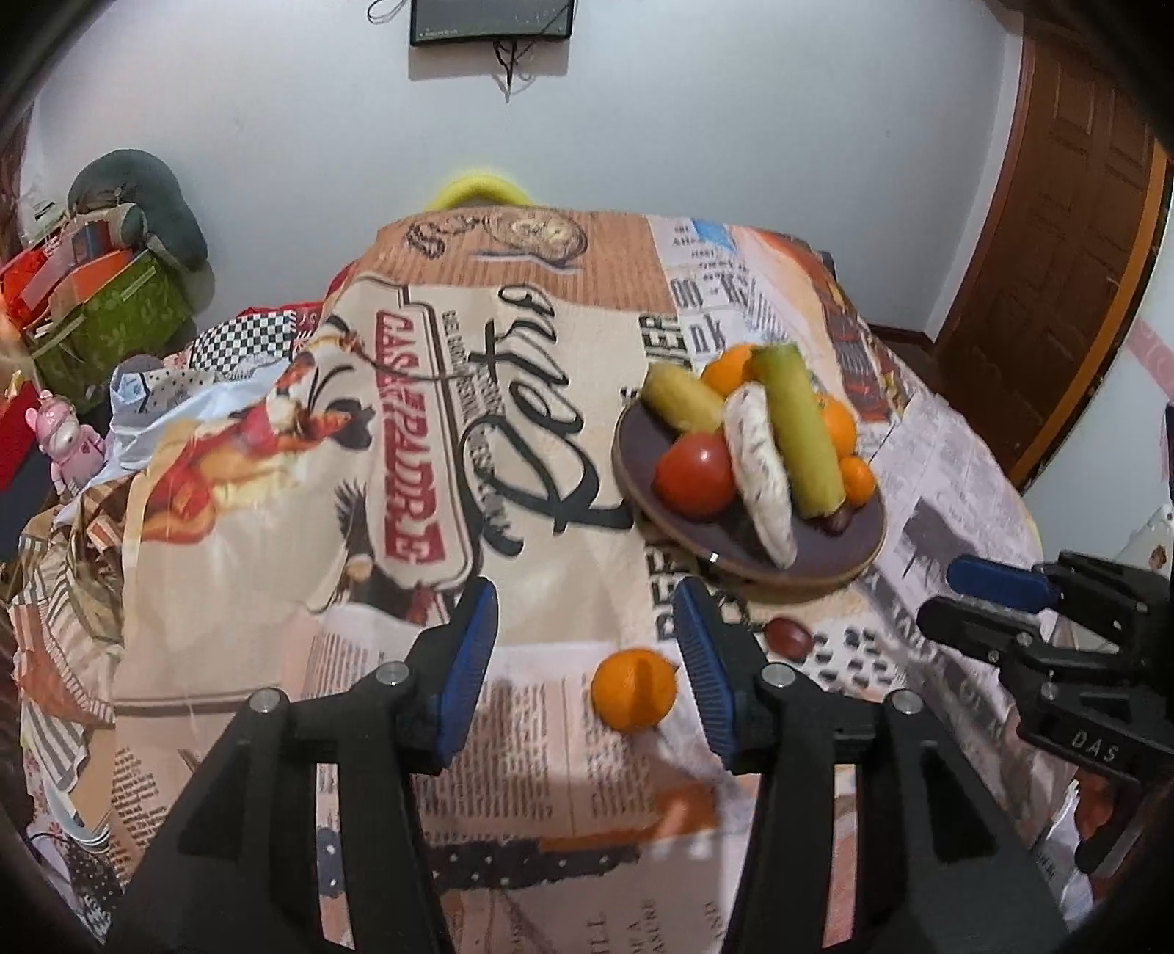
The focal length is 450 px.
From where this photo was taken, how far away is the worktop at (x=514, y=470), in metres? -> 0.276m
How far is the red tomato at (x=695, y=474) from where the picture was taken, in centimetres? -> 23.8cm
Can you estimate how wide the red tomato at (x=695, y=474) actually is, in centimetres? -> 4.5cm
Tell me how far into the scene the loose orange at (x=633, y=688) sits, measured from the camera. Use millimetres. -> 169mm
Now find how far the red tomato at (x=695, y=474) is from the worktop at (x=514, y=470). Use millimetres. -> 110mm
